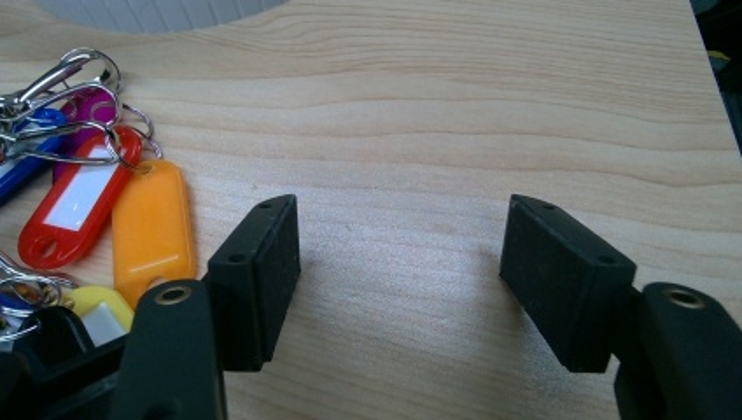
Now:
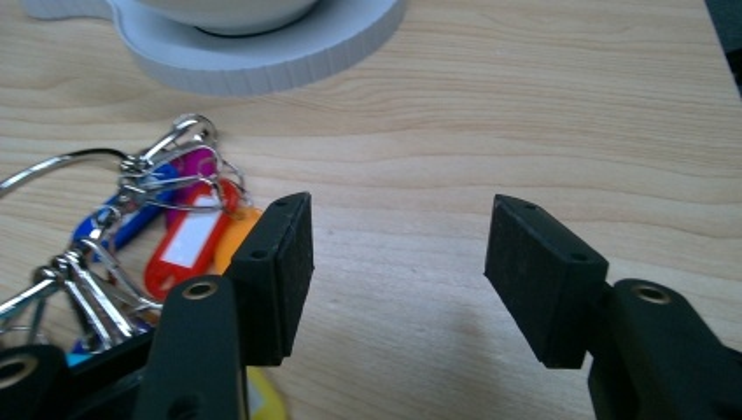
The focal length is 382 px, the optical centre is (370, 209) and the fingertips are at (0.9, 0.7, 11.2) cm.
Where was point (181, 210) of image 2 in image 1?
[71, 163]
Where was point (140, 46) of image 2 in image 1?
out of view
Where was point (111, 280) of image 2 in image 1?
out of view
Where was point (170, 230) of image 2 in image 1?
[57, 187]
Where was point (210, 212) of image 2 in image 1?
[107, 165]
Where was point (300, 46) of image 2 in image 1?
out of view
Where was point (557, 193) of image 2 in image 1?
[511, 140]
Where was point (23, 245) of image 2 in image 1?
out of view
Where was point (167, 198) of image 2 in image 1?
[51, 149]
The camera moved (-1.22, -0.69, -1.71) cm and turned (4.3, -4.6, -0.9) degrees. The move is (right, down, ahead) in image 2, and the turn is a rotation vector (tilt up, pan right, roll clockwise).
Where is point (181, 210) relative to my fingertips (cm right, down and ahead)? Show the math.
In image 1: (71, 163)
Lens distortion: small
With the camera's turn undone = (71, 163) rotated by (-4.3, 4.6, 0.9) degrees = (120, 189)
Shift in x = 120 − 181 = -61 px
Pixels from centre = 120 − 370 = -250 px
Depth = (focal length × move right − pixels from centre × move ahead) / shift = (382 × (-1.22) − (-250) × (-1.71)) / (-61) = (-466.04 − 427.5) / (-61) = -893.54 / (-61) = 14.6 cm
Right of the camera = (x − centre x) × depth / focal length = (181 − 370) × 14.6 / 382 = -7.2 cm
Down from the camera = (y − centre y) × depth / focal length = (210 − 209) × 14.6 / 382 = 0.0 cm
From the fingertips = (right, down, depth) − fingertips = (-7.2, 0.0, 14.6) − (0.9, 0.7, 11.2) = (-8.1, -0.7, 3.4) cm
Would closing now pinch that exact spot? no
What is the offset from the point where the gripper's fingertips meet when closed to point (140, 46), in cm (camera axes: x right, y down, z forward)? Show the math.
In image 1: out of view, so can't triangulate
Depth ≈ 19.3 cm
Right of the camera ≈ -11.7 cm
Down from the camera ≈ -8.4 cm
From the fingertips = (right, down, depth) − fingertips = (-11.7, -8.4, 19.3) − (0.9, 0.7, 11.2) = (-12.6, -9.1, 8.1) cm
Would closing now pinch that exact spot? no
